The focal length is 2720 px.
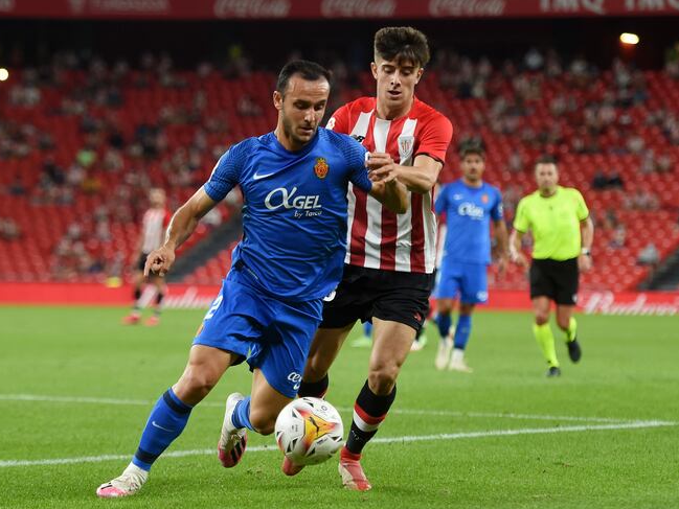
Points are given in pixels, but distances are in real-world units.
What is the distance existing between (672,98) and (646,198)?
7372 mm

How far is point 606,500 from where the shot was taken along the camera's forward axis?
1358cm

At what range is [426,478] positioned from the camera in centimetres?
1529

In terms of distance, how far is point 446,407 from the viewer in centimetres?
2341

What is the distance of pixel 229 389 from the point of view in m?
27.4

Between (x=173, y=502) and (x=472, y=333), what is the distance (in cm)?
3293

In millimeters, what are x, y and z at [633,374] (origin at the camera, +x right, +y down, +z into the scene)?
(3278, 1342, 30309)

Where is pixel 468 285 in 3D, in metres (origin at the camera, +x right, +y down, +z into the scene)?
(1.50, 0.37, 31.63)

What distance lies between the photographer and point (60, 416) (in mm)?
22115

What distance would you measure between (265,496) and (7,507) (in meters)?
1.38

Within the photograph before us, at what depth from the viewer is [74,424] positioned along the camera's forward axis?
20.9 meters

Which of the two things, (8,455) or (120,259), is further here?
(120,259)

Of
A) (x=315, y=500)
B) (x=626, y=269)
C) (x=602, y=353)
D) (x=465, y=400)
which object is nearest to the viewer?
(x=315, y=500)

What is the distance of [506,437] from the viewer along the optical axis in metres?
19.0

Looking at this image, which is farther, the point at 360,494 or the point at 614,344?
the point at 614,344

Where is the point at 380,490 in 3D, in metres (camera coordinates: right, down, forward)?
(0.22, 1.25, 14.42)

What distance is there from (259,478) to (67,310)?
46854mm

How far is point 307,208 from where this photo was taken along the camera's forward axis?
554 inches

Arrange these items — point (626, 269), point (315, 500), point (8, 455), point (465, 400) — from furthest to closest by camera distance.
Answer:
point (626, 269), point (465, 400), point (8, 455), point (315, 500)

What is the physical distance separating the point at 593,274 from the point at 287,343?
54.2 meters

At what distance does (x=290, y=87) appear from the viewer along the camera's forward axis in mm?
13723

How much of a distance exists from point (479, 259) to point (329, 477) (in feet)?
54.1

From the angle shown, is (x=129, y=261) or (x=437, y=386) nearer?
(x=437, y=386)
